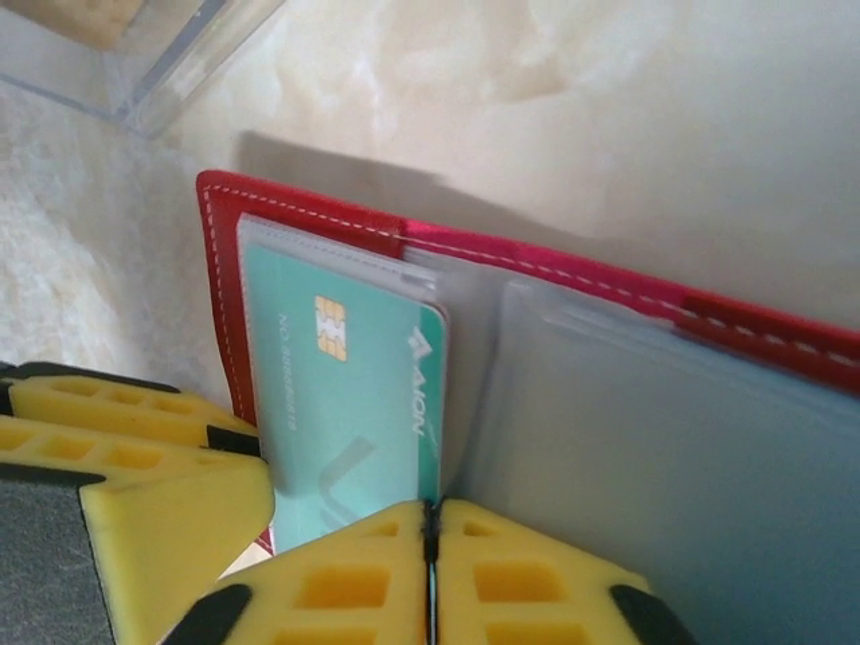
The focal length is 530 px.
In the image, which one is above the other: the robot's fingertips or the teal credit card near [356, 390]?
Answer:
the teal credit card near [356, 390]
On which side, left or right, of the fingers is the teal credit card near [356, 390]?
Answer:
left
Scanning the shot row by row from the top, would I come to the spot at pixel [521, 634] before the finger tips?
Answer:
no
